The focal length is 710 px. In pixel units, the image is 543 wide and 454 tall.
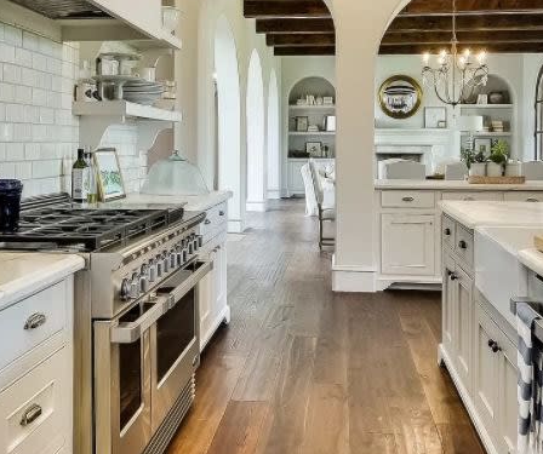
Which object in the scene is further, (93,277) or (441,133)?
(441,133)

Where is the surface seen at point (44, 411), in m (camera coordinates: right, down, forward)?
(-0.57, 0.46, 1.79)

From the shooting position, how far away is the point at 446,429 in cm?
308

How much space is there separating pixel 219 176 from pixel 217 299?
214 inches

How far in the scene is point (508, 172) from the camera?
19.7 ft

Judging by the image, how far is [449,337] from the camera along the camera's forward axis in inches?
145

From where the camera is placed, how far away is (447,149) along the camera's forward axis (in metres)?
14.0

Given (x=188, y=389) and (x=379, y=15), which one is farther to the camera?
(x=379, y=15)

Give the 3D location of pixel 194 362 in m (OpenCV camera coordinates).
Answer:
(-0.35, 0.61, 3.29)

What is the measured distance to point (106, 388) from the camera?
6.64 ft

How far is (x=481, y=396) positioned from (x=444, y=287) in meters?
0.96

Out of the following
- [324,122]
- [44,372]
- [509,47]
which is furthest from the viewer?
[324,122]

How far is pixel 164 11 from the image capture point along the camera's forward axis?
11.7 feet

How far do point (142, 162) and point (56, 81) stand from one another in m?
1.50

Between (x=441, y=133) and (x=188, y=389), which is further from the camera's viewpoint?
(x=441, y=133)

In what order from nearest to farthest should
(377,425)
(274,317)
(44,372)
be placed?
(44,372)
(377,425)
(274,317)

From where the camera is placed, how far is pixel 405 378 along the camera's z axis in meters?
3.73

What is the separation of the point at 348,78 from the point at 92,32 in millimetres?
2755

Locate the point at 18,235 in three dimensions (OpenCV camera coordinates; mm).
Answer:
(-760, 27, 2087)

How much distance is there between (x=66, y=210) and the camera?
285 centimetres

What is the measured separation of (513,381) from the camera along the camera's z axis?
2367 mm

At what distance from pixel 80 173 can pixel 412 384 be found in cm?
191

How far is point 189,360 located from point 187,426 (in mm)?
269
